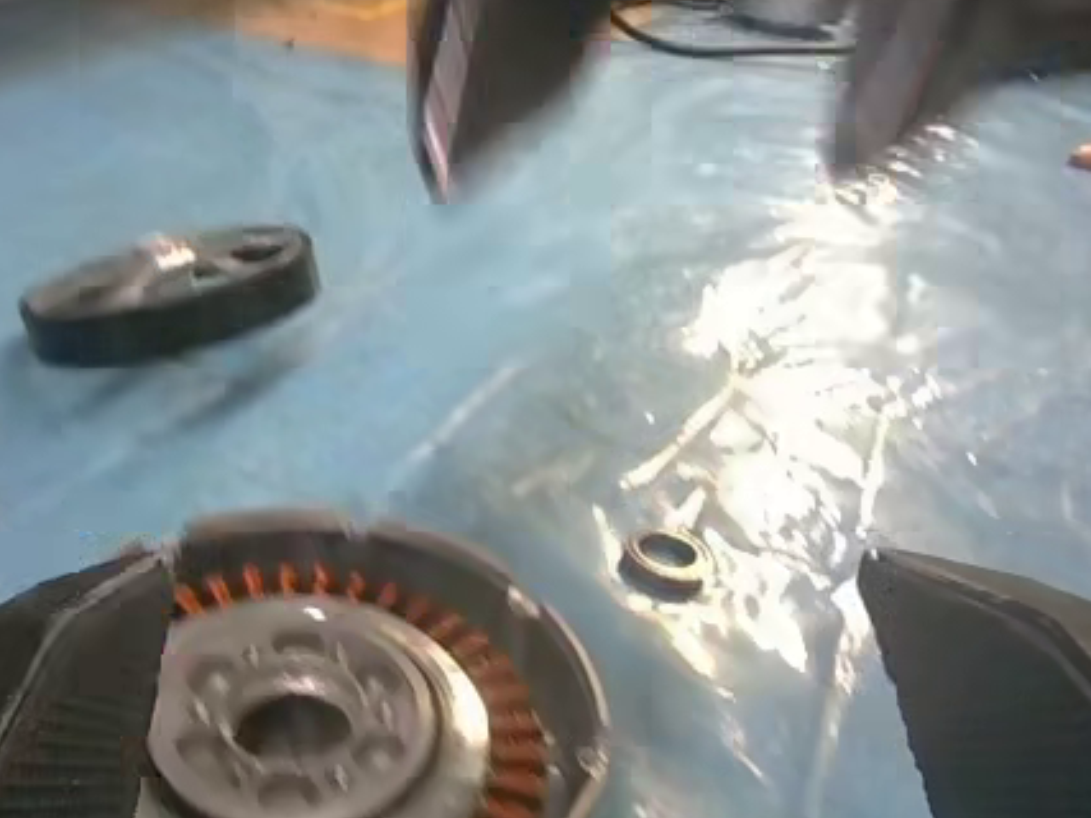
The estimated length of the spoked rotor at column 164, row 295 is 78 mm.
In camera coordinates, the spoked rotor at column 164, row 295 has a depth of 255 mm.
